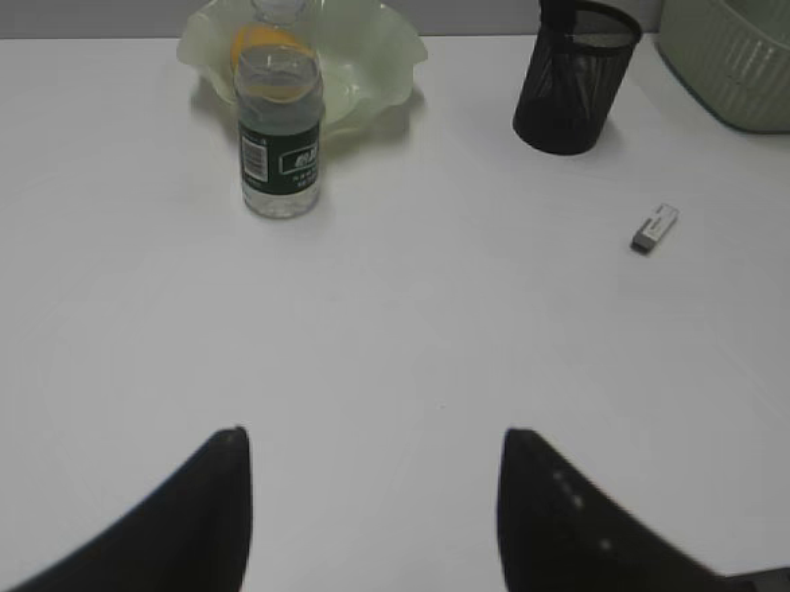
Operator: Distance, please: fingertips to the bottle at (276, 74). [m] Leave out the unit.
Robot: 0.36
